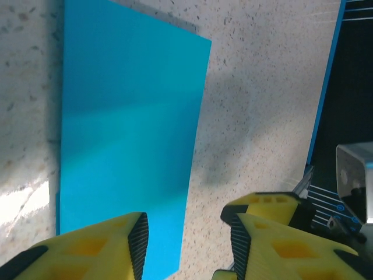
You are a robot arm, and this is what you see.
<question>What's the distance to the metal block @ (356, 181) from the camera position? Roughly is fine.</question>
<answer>~14 centimetres.</answer>
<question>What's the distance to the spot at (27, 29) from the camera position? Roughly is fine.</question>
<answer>~9 centimetres.</answer>
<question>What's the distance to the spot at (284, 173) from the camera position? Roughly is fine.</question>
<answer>~43 centimetres.</answer>
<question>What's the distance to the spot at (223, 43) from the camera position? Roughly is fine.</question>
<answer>~19 centimetres.</answer>
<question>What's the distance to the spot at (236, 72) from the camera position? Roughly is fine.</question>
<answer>~22 centimetres.</answer>
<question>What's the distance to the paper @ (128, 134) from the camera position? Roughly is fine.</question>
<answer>~14 centimetres.</answer>
